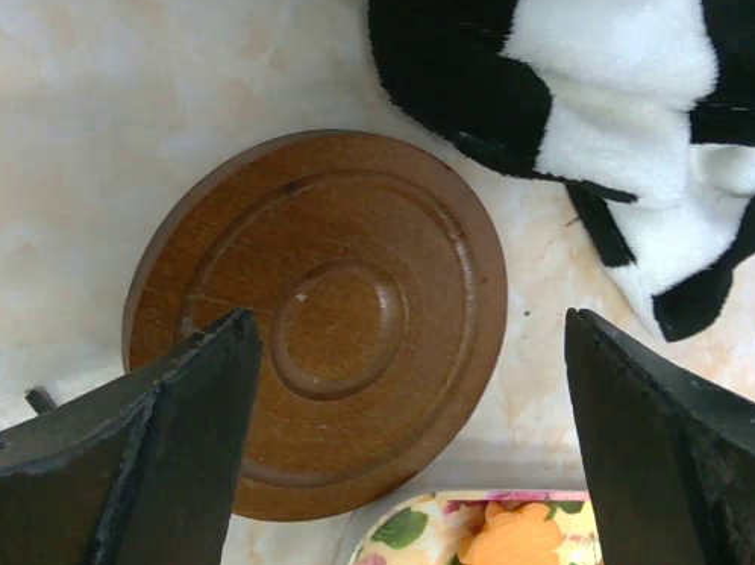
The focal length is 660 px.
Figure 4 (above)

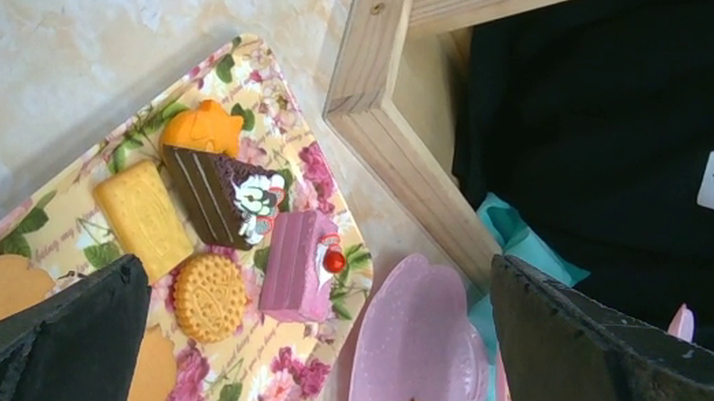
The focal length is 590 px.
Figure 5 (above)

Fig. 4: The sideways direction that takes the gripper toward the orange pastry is right.
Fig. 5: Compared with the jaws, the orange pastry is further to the left in the image.
